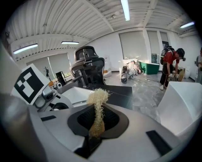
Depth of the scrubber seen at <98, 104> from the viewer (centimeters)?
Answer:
8.6
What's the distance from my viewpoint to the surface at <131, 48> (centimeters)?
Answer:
224.4
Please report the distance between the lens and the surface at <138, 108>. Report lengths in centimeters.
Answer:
73.9
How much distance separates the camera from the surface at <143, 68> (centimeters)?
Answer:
194.5
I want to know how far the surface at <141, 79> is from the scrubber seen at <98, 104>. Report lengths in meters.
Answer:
2.329
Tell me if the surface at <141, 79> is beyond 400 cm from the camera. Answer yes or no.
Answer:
no
